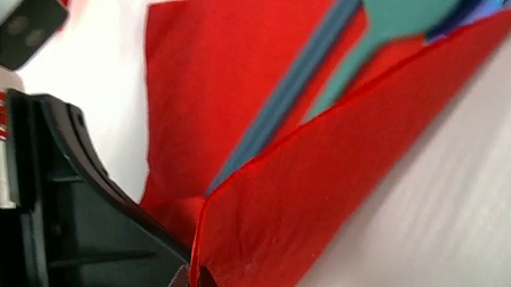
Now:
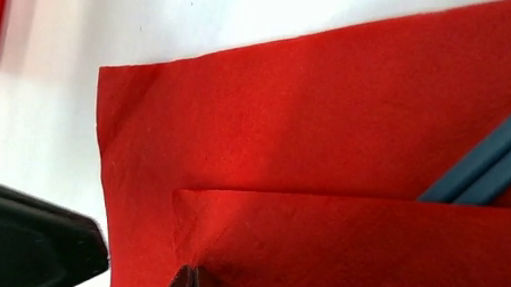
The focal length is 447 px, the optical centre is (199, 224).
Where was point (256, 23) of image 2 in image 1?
out of view
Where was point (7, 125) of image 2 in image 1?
[73, 64]
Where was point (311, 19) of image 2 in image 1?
out of view
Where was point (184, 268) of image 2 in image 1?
on the gripper
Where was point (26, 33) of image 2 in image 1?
out of view
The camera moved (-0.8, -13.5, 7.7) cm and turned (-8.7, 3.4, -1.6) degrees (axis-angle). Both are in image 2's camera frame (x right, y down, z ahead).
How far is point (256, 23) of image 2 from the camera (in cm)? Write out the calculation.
In image 1: out of view, so can't triangulate
Estimated depth: about 13.0 cm
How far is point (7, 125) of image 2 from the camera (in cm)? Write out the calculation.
In image 1: (73, 64)
Lens distortion: small
Without the rotation = (73, 64) rotated by (8.7, -3.4, 1.6) degrees = (40, -26)
Shift in y = -26 - 125 = -151 px
Pixels from centre = -26 - 224 = -250 px
Depth = (focal length * move down - pixels from centre * move ahead) / shift = (447 * (-13.5) - (-250) * 7.7) / (-151) = (-6034.5 - (-1925)) / (-151) = -4109.5 / (-151) = 27.2 cm
